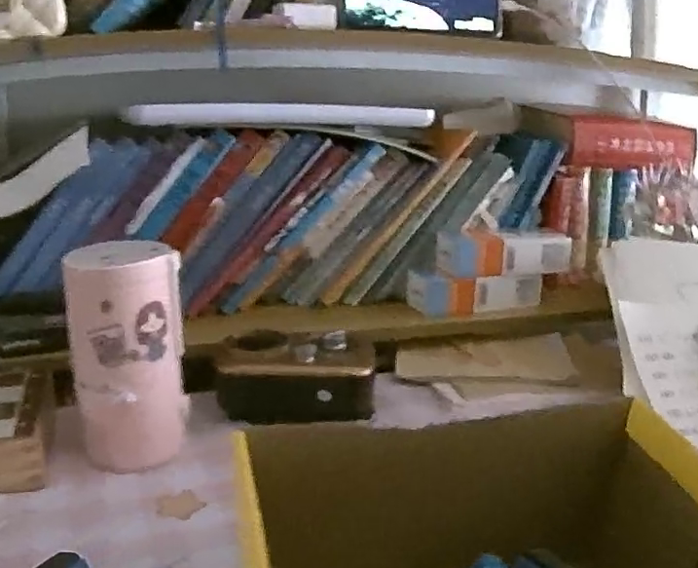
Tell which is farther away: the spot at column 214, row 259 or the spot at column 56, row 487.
The spot at column 214, row 259.

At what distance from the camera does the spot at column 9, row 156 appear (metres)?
Roughly 0.814 m.

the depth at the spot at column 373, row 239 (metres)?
Roughly 0.782 m.

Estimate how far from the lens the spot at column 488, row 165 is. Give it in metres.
Roughly 0.806 m.

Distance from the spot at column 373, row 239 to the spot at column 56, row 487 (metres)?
Roughly 0.422 m.

